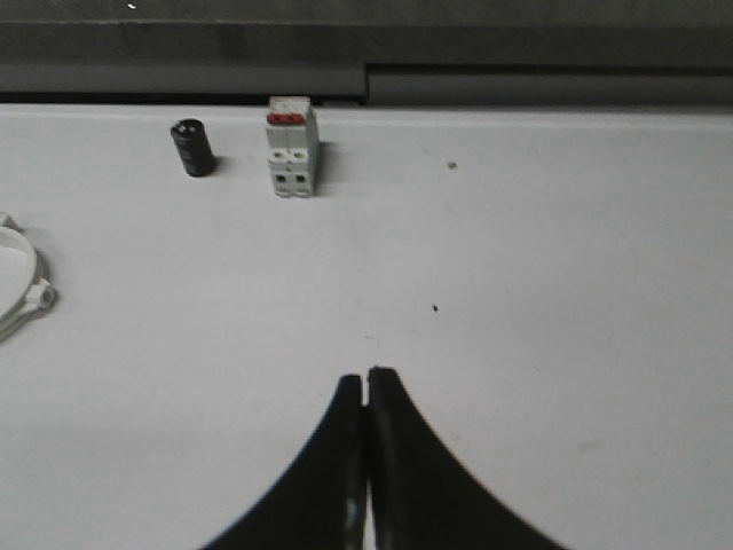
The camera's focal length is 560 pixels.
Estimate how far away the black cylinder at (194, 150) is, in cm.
49.4
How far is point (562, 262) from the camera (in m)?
0.464
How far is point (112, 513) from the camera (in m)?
0.343
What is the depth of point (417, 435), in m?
0.087
